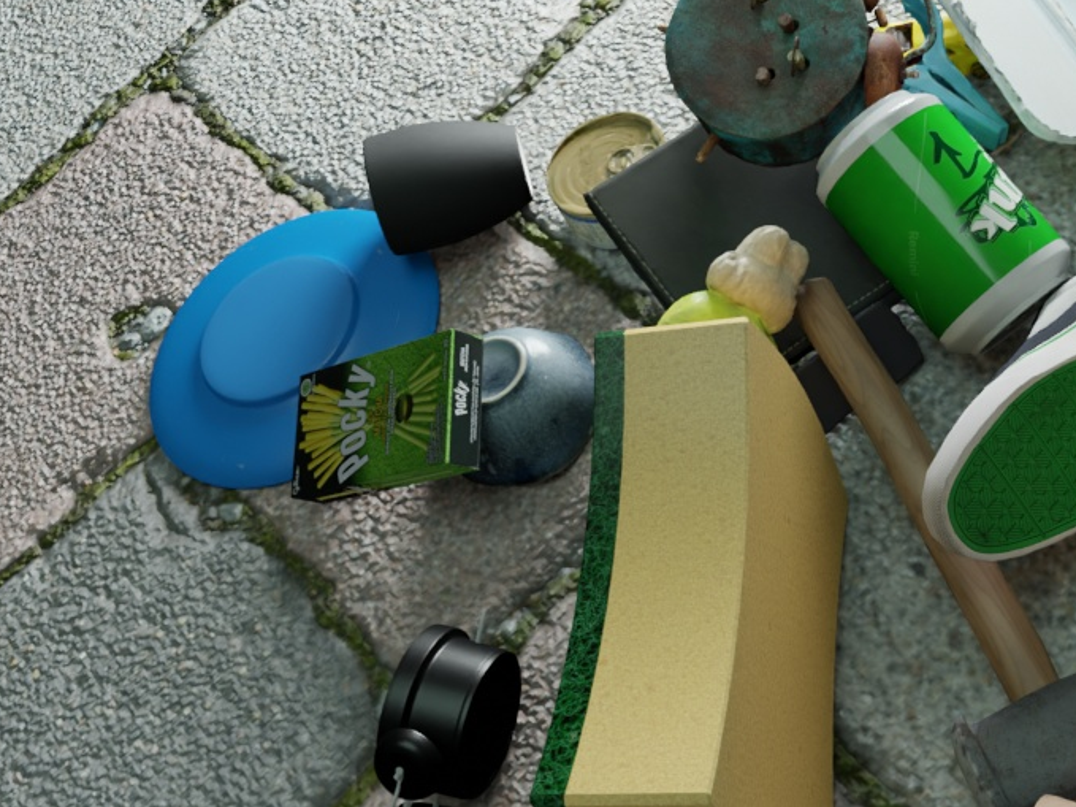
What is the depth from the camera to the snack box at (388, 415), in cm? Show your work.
Opposite edges: (296, 418), (480, 418)
Physical size parallel to the image plane ≈ 11.2 cm
Size in pixels = 480 - 296 = 184 px
Focal length ≈ 1450 px
Depth = focal length × physical size / size in pixels = 1450 × 11.2 / 184 = 88.3 cm
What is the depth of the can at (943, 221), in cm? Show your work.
Opposite edges: (854, 118), (1023, 314)
Physical size parallel to the image plane ≈ 14.5 cm
Size in pixels = √((1023 - 854)² + (314 - 118)²) = 259 px
Depth = focal length × physical size / size in pixels = 1450 × 14.5 / 259 = 81.2 cm
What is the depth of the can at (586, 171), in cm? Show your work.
Opposite edges: (635, 112), (574, 241)
Physical size parallel to the image plane ≈ 9.5 cm
Size in pixels = √((635 - 574)² + (241 - 112)²) = 143 px
Depth = focal length × physical size / size in pixels = 1450 × 9.5 / 143 = 96.3 cm
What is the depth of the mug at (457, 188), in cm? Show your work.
Opposite edges: (370, 198), (522, 159)
Physical size parallel to the image plane ≈ 10.8 cm
Size in pixels = √((522 - 370)² + (198 - 159)²) = 157 px
Depth = focal length × physical size / size in pixels = 1450 × 10.8 / 157 = 99.7 cm
